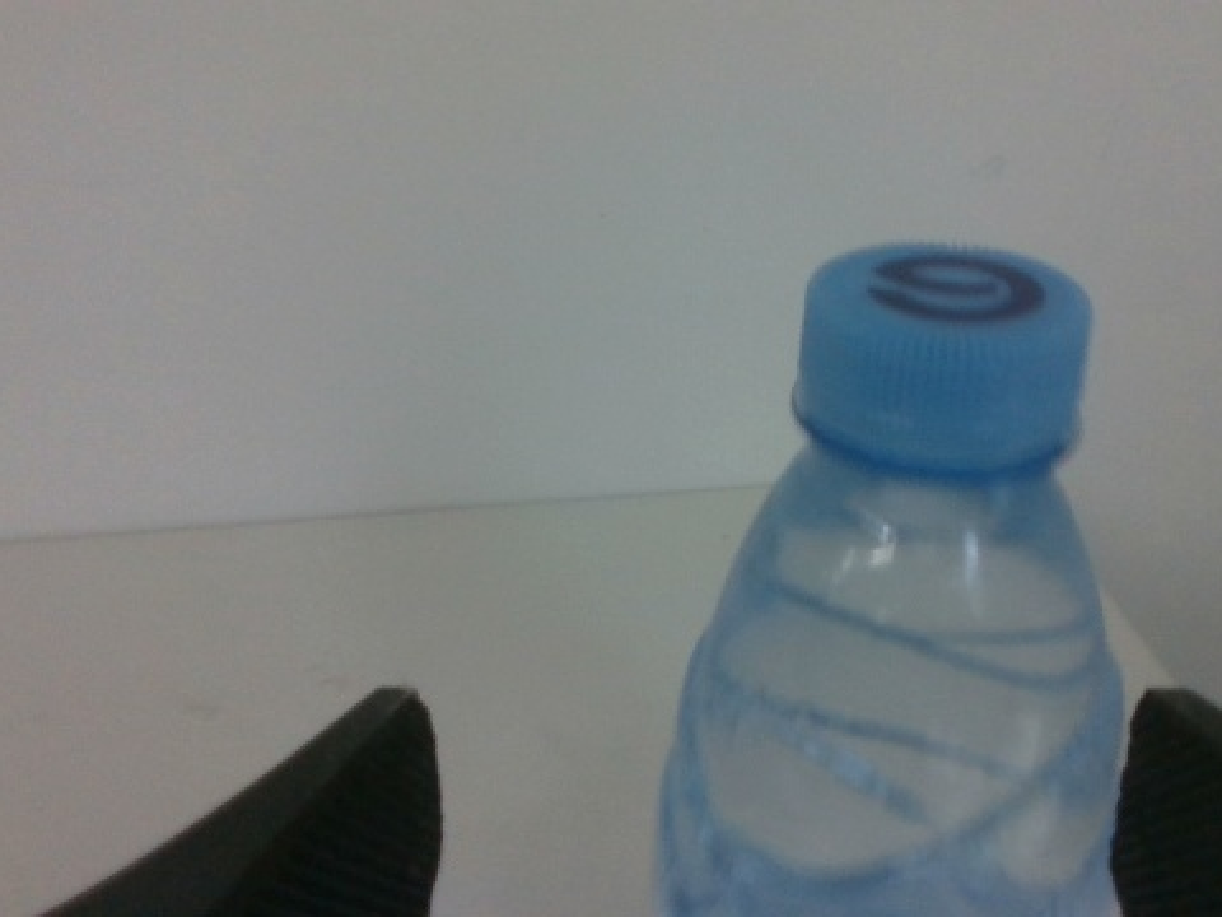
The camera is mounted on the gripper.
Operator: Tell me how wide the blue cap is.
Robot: About 100 millimetres.
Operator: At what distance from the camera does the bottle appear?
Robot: I'd say 377 millimetres.
